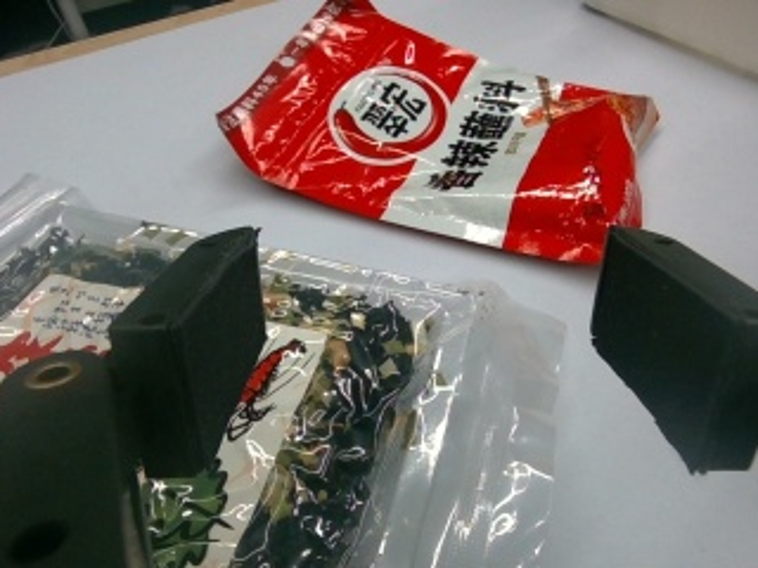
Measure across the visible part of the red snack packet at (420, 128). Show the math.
Actual size ≈ 20.9 cm
Opposite edges: (263, 74), (641, 204)
Size in the image = √((641 - 263)² + (204 - 74)²) = 400 px
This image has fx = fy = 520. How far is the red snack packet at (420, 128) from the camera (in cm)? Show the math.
Distance = focal length × actual size / size in the image = 520 × 20.9 / 400 = 27.2 cm
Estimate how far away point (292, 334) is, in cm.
18.9
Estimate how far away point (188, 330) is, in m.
0.075
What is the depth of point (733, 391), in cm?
7.6
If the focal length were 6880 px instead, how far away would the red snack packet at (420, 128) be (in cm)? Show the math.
Distance = focal length × actual size / size in the image = 6880 × 20.9 / 400 = 359.5 cm
